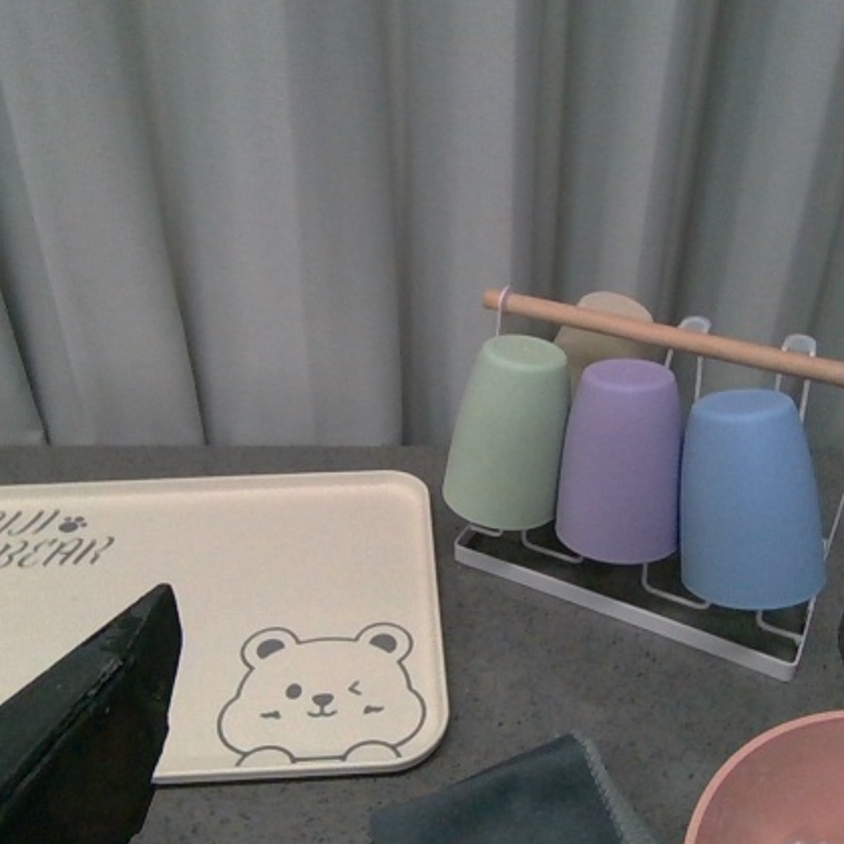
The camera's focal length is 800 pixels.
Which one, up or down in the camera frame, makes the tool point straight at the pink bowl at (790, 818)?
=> down
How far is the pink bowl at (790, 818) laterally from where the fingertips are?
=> right: 14.5 centimetres
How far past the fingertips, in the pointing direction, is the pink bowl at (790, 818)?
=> 13.3 centimetres
